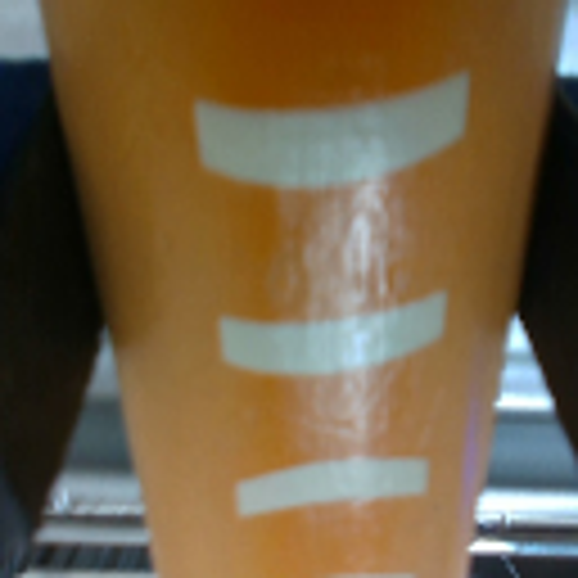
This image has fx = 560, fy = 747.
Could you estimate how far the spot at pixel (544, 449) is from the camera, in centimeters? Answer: 22.8 cm.
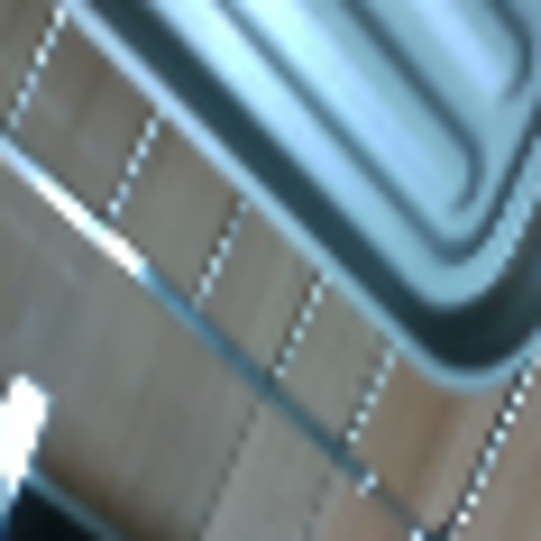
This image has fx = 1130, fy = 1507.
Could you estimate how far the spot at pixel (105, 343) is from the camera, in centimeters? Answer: 31.6 cm.
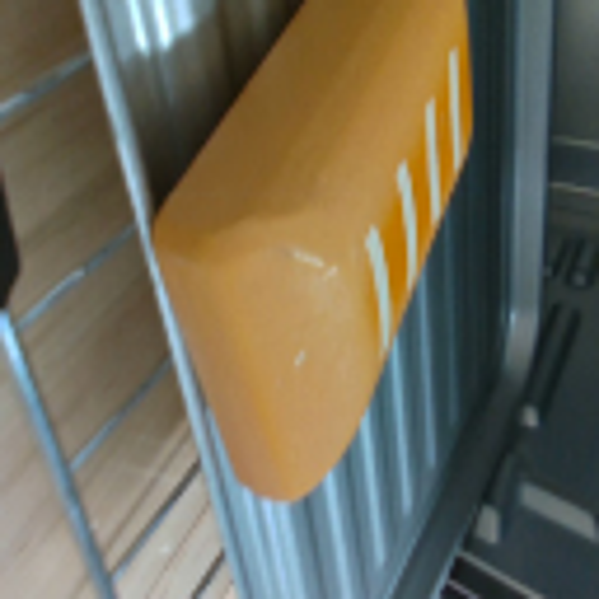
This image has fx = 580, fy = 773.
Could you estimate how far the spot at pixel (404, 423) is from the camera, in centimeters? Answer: 21.4 cm.
